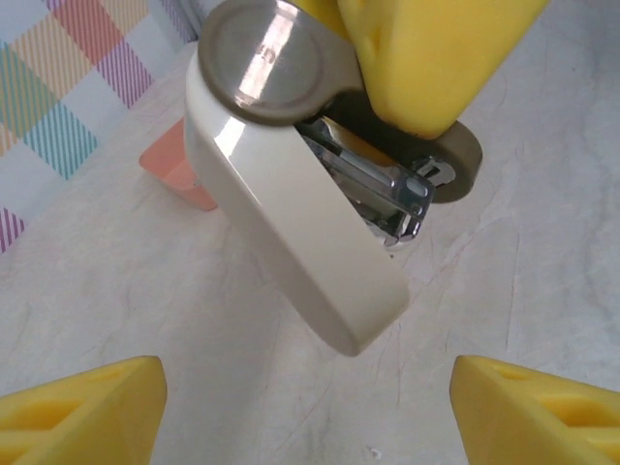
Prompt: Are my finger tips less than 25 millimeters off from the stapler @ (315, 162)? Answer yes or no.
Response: no

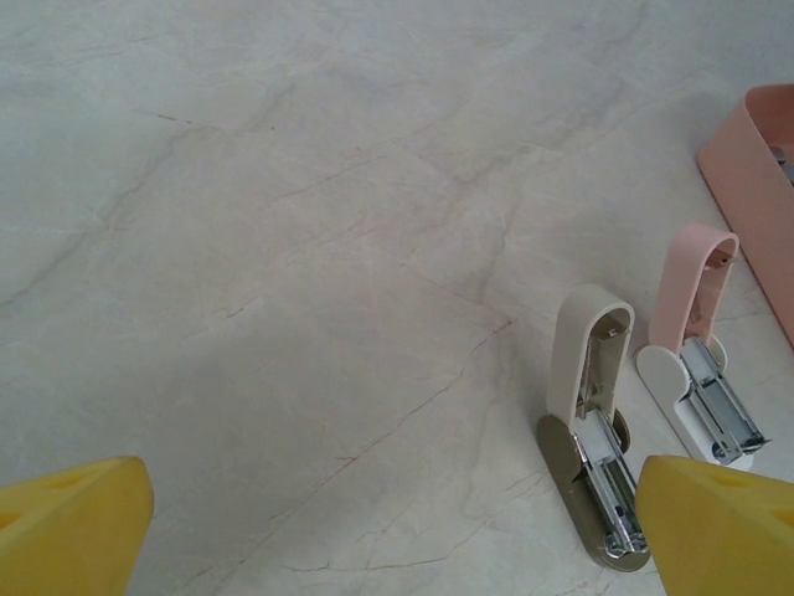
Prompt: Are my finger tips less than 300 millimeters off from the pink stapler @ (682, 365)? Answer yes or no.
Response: yes

